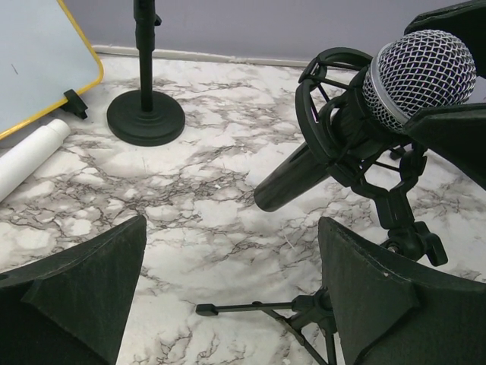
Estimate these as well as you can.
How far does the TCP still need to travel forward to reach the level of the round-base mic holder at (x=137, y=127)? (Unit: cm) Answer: Roughly 25.1 centimeters.
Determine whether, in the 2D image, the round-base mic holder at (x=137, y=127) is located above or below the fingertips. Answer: In the 2D image, the round-base mic holder at (x=137, y=127) is above the fingertips.
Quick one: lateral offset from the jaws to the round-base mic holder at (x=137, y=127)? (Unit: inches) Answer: Looks like 5.7 inches left.
